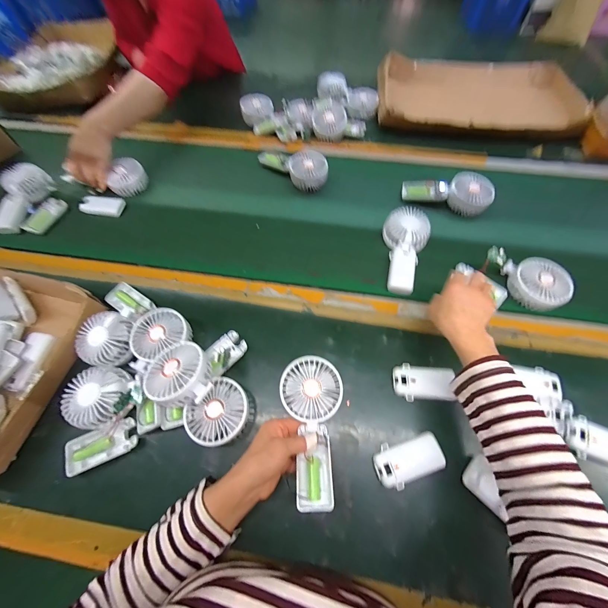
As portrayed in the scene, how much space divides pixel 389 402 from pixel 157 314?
397 millimetres

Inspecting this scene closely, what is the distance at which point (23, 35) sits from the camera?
1434mm

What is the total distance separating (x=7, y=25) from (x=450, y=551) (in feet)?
8.63

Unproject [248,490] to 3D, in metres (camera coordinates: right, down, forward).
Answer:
(-0.064, 0.216, 0.308)

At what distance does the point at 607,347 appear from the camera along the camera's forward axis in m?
0.43

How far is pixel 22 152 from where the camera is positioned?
764 millimetres

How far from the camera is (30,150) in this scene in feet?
2.53

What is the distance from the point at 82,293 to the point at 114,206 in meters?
0.28

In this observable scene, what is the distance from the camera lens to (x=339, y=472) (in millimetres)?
374

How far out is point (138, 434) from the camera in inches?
15.41

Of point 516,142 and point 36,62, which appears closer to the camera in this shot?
point 516,142

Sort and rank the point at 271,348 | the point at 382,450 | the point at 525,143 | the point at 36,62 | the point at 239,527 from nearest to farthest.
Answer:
the point at 239,527 → the point at 382,450 → the point at 271,348 → the point at 525,143 → the point at 36,62

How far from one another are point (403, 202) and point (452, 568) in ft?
2.09

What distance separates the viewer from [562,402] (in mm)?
396

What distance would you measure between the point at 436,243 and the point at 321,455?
466mm

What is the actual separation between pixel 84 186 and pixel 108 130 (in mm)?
144

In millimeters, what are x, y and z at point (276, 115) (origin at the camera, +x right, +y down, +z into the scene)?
(-78, -534, 757)

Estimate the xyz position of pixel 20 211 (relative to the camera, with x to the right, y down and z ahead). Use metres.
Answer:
(-0.636, -0.208, 0.599)

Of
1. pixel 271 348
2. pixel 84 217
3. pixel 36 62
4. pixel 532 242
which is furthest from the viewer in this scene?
pixel 36 62

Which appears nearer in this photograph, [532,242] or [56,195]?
[532,242]

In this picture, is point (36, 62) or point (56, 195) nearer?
point (56, 195)

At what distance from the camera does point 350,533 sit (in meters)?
0.34

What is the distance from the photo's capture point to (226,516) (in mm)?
300
